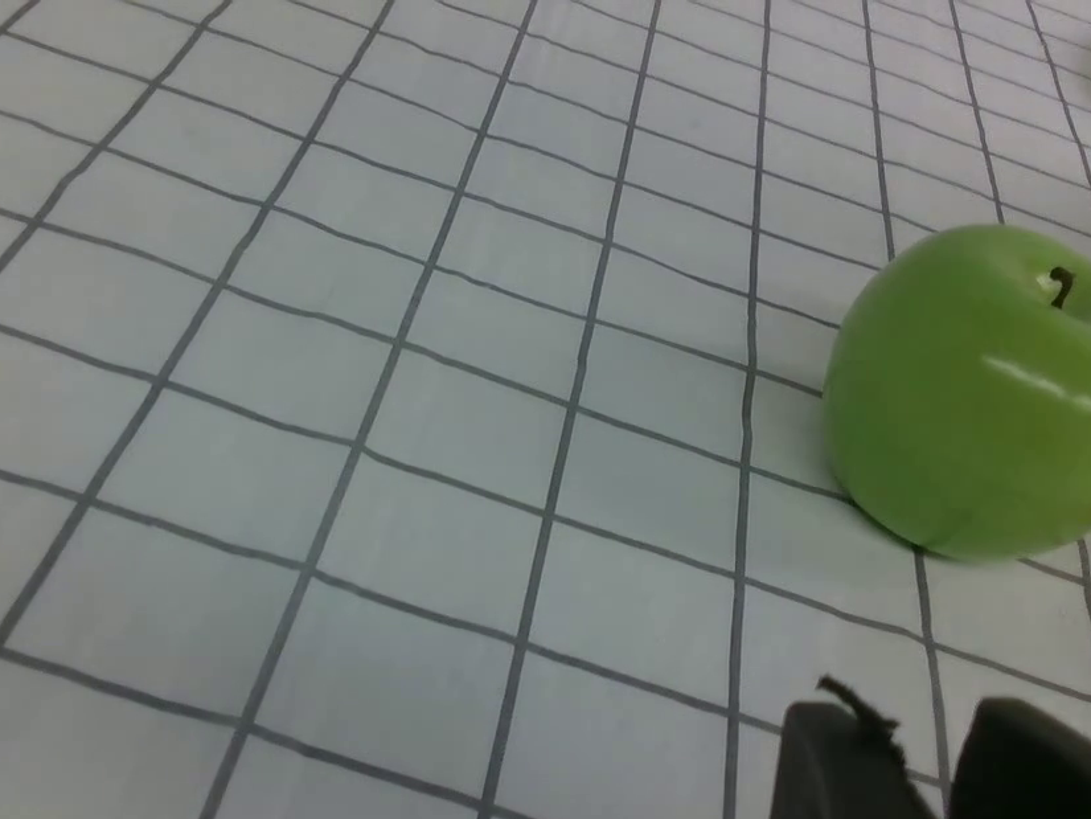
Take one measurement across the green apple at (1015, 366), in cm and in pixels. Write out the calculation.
Actual span ≈ 7.6 cm
Edge pixels: (912, 542), (1080, 257)
Apparent span = sqrt((1080 - 912)^2 + (542 - 257)^2) = 331 px
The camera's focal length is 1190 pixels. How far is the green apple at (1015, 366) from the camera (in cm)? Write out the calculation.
Depth = focal length * actual span / apparent span = 1190 * 7.6 / 331 = 27.3 cm
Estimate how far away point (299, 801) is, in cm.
21.4
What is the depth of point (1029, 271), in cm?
27.2
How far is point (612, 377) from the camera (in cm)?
31.7
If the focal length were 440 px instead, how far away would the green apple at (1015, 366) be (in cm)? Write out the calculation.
Depth = focal length * actual span / apparent span = 440 * 7.6 / 331 = 10.1 cm
